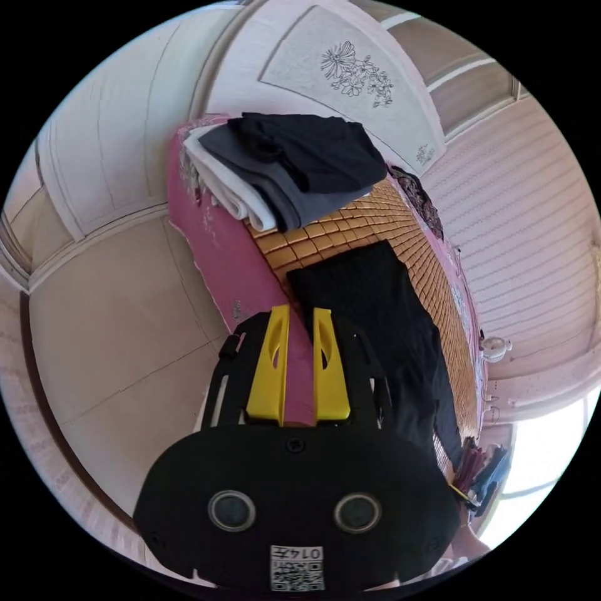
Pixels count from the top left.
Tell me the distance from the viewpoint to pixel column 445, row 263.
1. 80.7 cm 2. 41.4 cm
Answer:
1
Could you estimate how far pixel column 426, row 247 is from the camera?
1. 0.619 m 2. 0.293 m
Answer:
1
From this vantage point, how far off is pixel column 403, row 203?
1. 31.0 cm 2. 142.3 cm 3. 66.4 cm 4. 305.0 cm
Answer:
3
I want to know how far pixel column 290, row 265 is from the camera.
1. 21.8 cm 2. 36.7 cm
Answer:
1
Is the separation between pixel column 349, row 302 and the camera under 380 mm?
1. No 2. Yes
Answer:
2
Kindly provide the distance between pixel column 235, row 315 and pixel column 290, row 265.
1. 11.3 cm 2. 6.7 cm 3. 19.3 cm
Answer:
3
